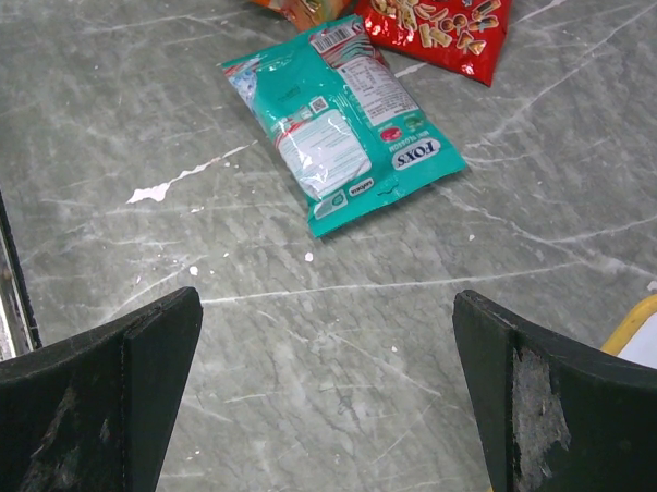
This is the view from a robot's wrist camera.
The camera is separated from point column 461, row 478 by 29.5 centimeters.
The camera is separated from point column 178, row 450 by 31.7 centimeters.
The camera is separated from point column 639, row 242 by 32.7 centimeters.
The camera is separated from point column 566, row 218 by 33.7 centimeters.
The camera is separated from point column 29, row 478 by 7.0 centimeters.
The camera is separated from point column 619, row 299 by 31.7 centimeters.
